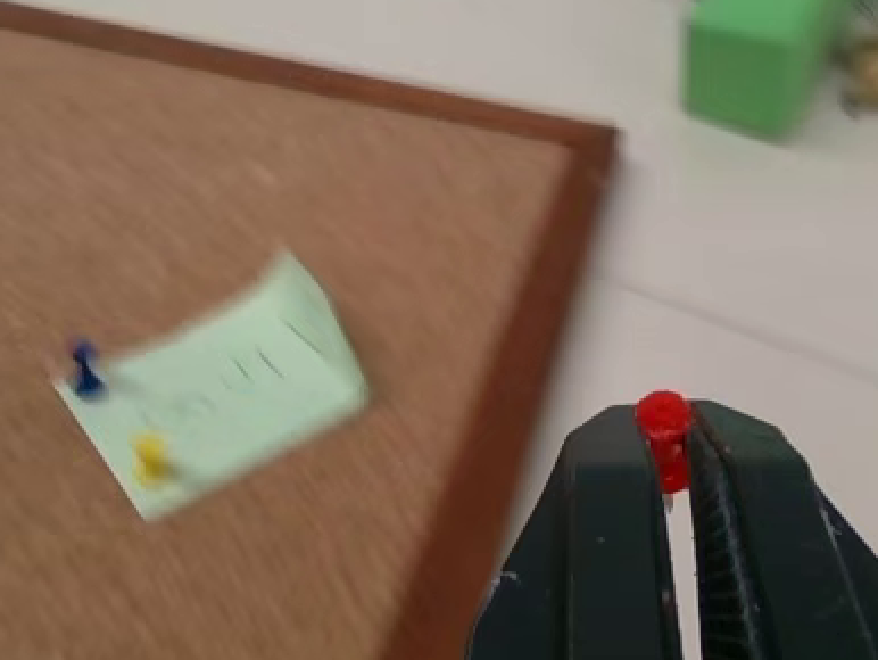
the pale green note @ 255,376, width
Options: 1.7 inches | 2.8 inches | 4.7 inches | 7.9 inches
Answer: 2.8 inches
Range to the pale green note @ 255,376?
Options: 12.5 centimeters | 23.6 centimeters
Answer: 23.6 centimeters
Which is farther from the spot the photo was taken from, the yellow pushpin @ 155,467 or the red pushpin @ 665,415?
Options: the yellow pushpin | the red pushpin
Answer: the yellow pushpin
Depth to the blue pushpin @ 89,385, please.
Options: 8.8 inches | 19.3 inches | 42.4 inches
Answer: 8.8 inches
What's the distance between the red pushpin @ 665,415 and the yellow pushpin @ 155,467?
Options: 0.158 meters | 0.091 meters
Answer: 0.158 meters
